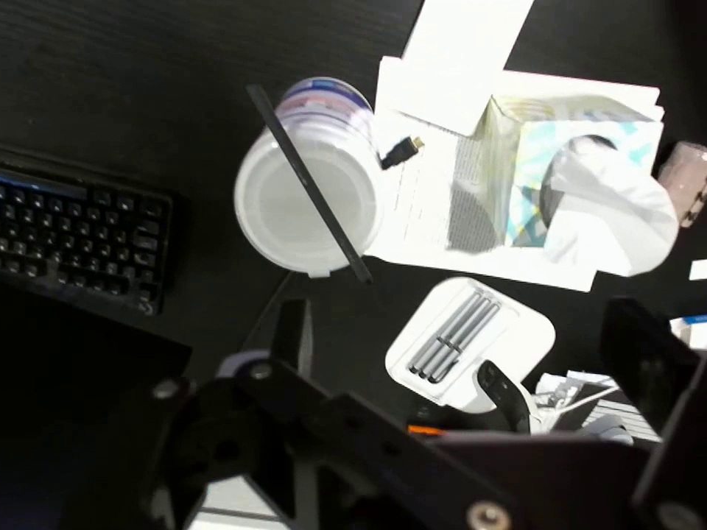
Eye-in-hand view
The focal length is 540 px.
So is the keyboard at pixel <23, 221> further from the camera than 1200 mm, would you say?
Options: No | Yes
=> No
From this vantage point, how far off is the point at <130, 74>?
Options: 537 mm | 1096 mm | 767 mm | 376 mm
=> 537 mm
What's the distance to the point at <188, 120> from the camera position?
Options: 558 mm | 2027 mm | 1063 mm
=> 558 mm
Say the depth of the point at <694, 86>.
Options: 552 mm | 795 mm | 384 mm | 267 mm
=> 552 mm
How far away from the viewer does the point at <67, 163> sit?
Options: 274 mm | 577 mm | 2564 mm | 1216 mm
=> 577 mm
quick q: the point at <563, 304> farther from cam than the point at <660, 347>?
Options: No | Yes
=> Yes
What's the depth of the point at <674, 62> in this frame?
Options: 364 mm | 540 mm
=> 540 mm
